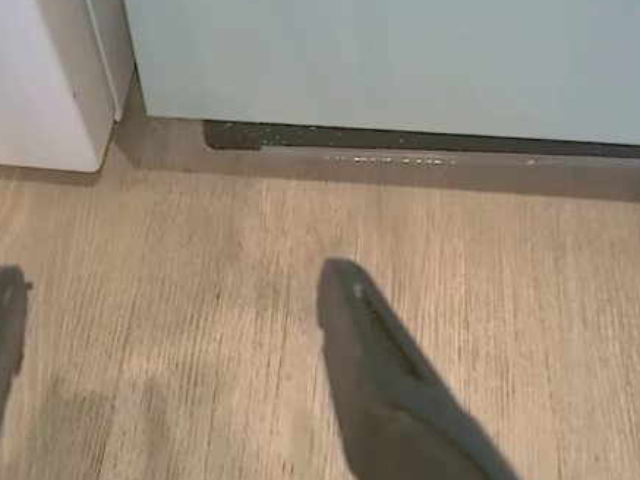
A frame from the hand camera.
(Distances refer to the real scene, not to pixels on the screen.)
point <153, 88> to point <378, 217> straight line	17cm.
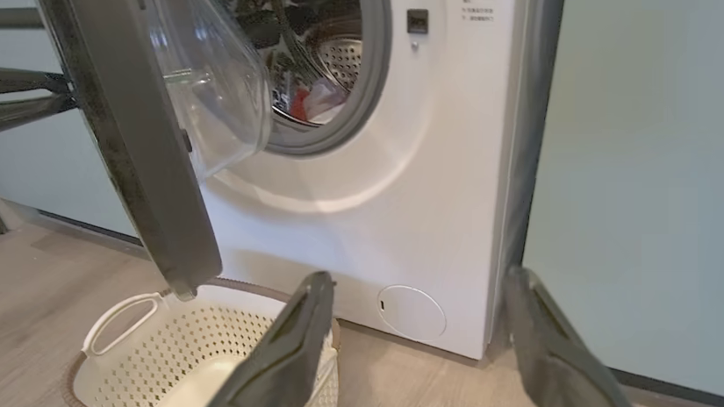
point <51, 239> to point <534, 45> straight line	119cm.
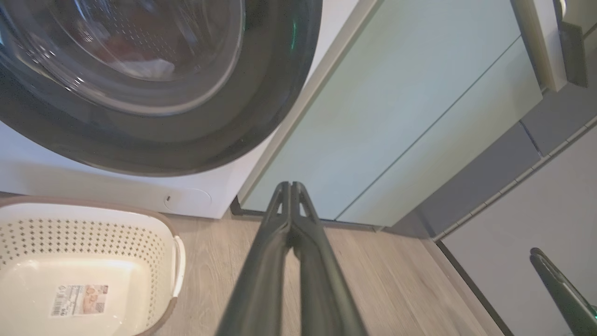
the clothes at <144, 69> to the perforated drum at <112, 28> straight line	7cm.
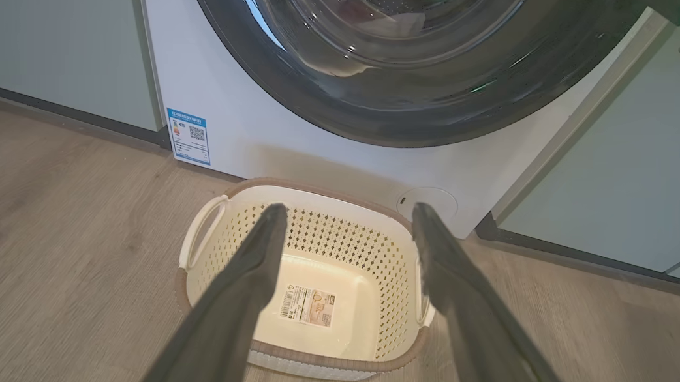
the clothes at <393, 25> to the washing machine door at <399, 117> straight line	12cm.
